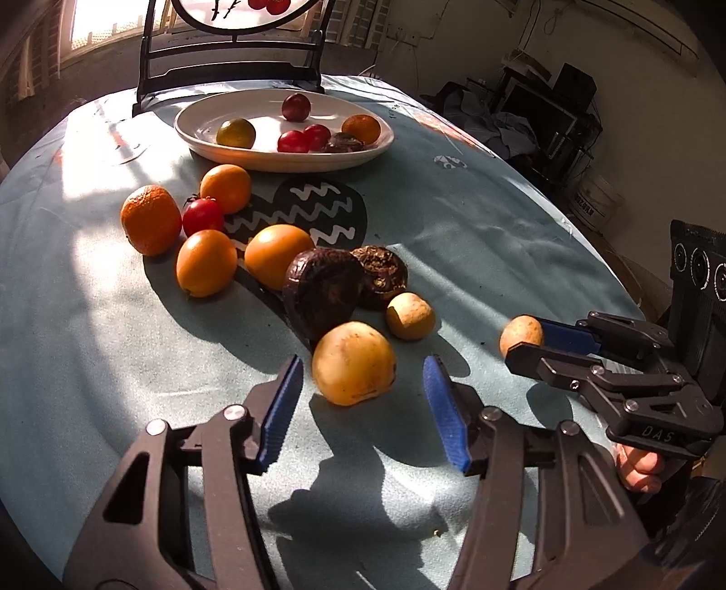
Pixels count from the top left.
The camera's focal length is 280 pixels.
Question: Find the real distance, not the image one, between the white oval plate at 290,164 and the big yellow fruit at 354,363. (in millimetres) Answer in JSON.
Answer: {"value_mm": 169}

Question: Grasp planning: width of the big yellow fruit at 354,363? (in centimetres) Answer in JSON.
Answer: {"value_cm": 3.8}

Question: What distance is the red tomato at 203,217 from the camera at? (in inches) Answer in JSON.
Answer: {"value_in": 6.1}

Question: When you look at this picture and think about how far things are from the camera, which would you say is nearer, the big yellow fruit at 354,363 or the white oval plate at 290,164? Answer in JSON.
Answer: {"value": "big yellow fruit"}

